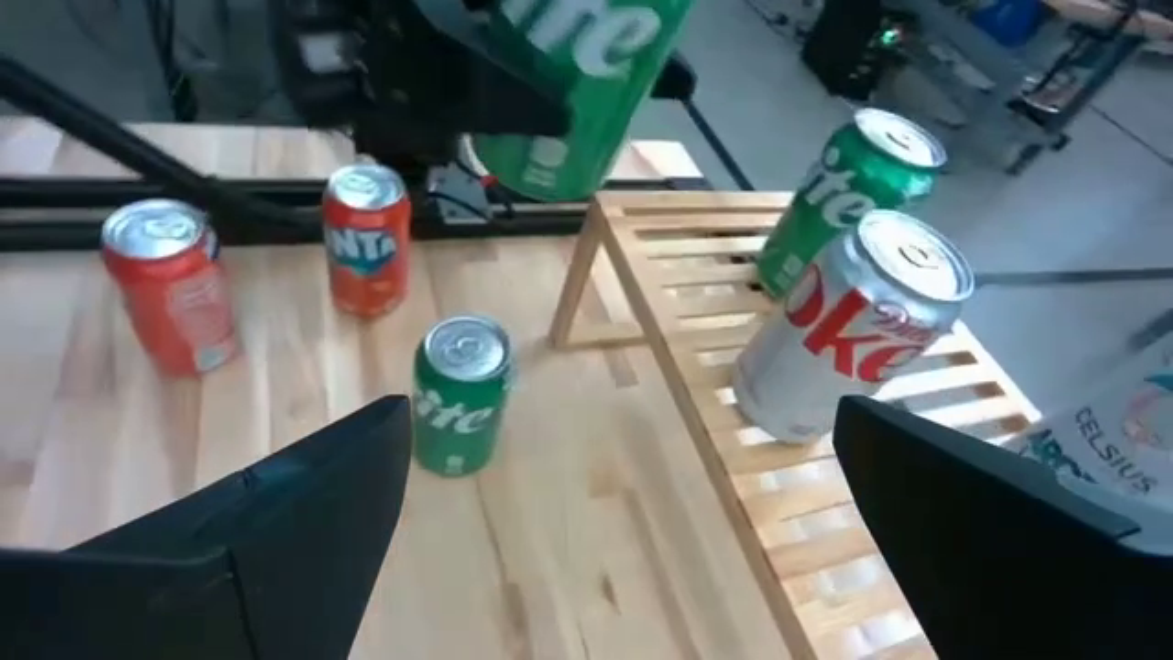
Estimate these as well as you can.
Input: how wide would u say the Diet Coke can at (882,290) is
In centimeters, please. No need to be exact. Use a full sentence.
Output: The Diet Coke can at (882,290) is roughly 6 cm across.
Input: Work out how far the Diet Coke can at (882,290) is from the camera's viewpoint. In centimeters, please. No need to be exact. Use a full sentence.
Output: Seen from the camera, the Diet Coke can at (882,290) lies at a depth of 25 cm.
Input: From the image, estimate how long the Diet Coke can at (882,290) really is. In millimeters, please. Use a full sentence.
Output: The estimated length of the Diet Coke can at (882,290) is 127 mm.
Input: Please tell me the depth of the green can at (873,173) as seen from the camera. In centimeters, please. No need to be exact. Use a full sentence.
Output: The camera sees the green can at (873,173) at a depth of 33 cm.
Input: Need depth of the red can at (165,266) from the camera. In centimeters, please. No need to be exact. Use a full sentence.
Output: The red can at (165,266) is at a depth of 37 cm.
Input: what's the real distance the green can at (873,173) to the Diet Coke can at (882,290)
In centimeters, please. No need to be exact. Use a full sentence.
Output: Taking depth into account, the green can at (873,173) and the Diet Coke can at (882,290) are 11 cm apart.
